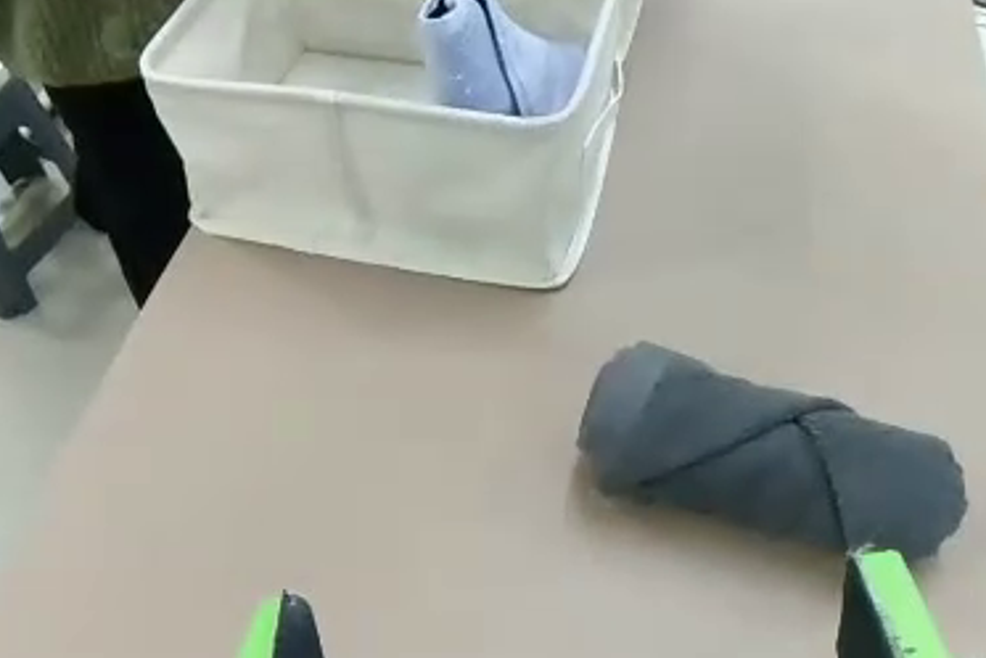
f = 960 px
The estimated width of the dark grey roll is 0.076 m.
